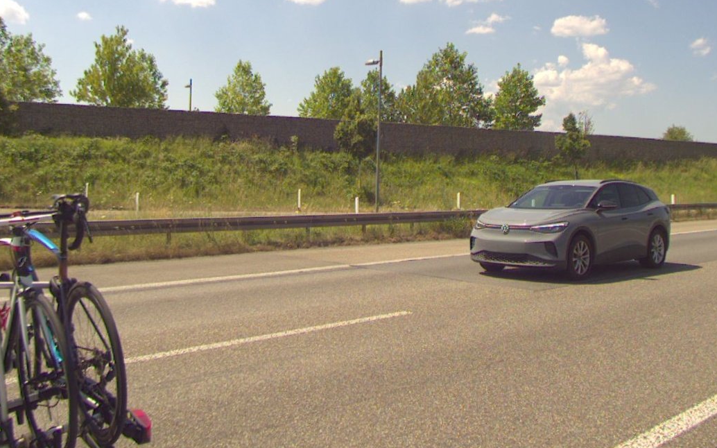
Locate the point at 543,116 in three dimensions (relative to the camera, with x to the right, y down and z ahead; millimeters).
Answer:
(17244, -9803, 65724)

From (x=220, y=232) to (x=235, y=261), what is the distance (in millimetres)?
5021

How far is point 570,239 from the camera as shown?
440 inches

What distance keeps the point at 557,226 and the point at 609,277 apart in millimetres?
1147

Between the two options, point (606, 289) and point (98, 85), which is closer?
point (606, 289)

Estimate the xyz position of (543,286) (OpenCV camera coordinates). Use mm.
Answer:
(2697, 862, 10415)

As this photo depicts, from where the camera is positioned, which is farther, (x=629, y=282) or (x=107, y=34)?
(x=107, y=34)

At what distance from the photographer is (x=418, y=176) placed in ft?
145

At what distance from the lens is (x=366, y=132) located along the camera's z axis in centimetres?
3815

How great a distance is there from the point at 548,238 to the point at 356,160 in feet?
104

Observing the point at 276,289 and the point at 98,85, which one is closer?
the point at 276,289

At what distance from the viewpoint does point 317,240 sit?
16.9 m

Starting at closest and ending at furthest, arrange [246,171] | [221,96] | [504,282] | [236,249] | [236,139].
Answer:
1. [504,282]
2. [236,249]
3. [246,171]
4. [236,139]
5. [221,96]

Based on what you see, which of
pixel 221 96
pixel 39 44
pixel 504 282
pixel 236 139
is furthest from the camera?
pixel 221 96

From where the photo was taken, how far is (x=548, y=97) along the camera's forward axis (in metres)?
65.0

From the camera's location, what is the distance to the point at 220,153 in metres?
37.4

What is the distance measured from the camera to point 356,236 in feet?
58.5

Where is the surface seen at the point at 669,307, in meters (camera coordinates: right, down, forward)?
(3.76, 0.97, 8.77)

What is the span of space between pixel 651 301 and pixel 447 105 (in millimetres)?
42874

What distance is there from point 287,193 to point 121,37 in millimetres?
12794

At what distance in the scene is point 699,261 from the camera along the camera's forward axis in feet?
46.1

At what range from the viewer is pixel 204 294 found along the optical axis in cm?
919

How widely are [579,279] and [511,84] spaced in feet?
186
